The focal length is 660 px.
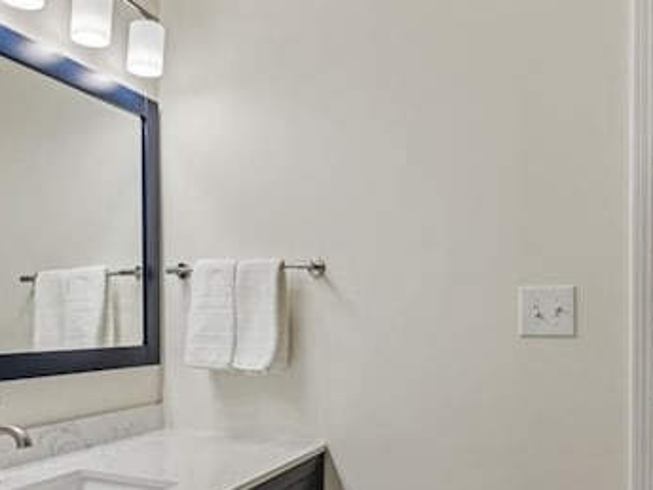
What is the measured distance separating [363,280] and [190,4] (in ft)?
3.33

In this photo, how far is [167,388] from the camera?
198 centimetres

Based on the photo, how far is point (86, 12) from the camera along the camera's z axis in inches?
66.5

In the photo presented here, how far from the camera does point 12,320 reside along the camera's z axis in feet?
4.97

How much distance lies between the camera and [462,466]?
5.39 ft

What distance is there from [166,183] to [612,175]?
123 centimetres

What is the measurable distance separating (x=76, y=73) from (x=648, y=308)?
153 cm

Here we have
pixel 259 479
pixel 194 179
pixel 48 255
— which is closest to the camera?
pixel 259 479

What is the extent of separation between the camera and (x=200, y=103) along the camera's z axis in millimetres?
2009

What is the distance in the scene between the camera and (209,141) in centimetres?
199

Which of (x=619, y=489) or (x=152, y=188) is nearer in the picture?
(x=619, y=489)

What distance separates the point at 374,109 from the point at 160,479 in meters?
1.08

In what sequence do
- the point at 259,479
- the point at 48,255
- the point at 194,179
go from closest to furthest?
the point at 259,479 < the point at 48,255 < the point at 194,179

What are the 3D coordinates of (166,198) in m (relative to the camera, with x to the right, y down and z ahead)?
(-0.50, -0.14, 2.03)

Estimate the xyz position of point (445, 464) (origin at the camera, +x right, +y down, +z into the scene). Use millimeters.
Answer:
(296, 555, 1657)

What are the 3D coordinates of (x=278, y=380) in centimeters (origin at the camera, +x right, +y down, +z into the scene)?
(-14, 39, 184)

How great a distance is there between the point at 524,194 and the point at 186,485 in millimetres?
1033

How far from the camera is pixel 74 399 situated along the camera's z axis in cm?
167

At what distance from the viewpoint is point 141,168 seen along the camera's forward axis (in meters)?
1.99

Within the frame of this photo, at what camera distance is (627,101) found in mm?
1584

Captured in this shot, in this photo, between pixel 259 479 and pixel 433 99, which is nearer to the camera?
pixel 259 479

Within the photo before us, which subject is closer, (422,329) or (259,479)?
(259,479)

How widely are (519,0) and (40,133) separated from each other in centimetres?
123
